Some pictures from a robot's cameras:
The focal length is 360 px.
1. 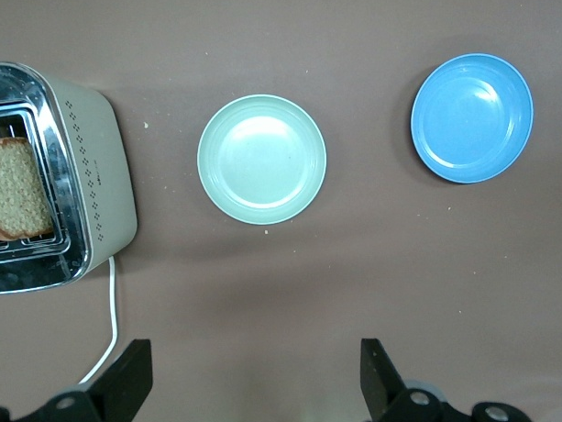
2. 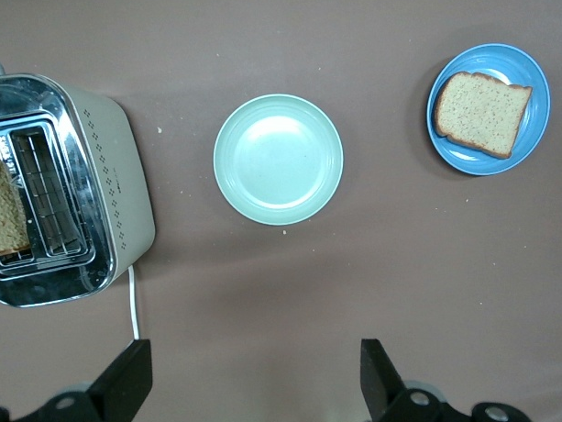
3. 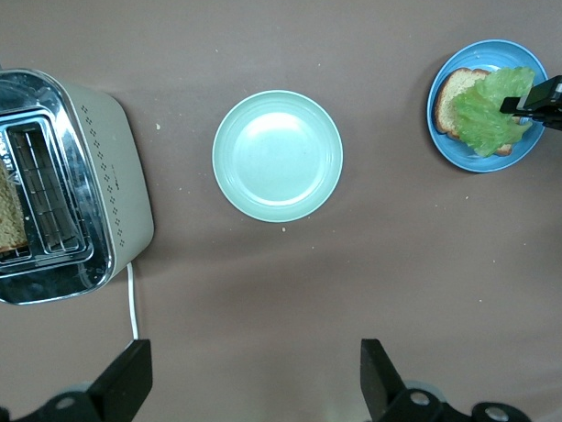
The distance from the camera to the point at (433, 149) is 579 mm.
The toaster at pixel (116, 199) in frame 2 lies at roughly 427 mm from the camera.
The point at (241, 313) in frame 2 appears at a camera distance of 610 mm.
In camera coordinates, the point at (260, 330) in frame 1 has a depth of 623 mm.
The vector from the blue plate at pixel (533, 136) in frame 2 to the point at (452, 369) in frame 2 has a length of 432 mm.
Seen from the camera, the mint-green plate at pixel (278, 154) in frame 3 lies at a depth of 560 mm.
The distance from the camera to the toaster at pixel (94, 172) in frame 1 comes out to 436 mm.
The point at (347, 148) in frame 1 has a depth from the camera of 578 mm.
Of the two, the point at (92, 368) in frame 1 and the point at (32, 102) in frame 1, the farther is the point at (92, 368) in frame 1.
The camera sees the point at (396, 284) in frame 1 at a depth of 623 mm.
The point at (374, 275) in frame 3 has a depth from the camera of 613 mm.
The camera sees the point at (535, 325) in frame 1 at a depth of 651 mm.
